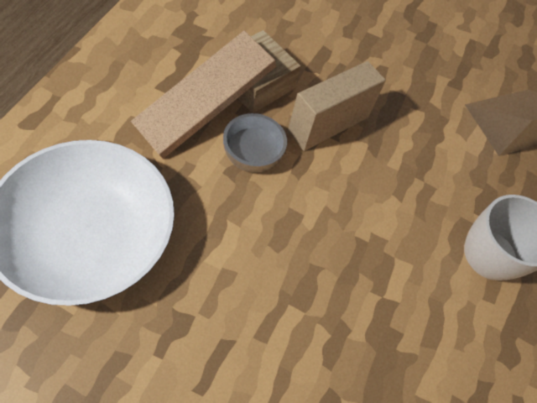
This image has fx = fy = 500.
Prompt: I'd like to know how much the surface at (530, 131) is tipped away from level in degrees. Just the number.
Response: 90

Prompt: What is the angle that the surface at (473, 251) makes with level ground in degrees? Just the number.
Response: 81

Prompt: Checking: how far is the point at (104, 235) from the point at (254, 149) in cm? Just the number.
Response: 14

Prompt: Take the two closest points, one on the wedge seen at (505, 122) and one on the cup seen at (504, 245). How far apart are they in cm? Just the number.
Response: 8

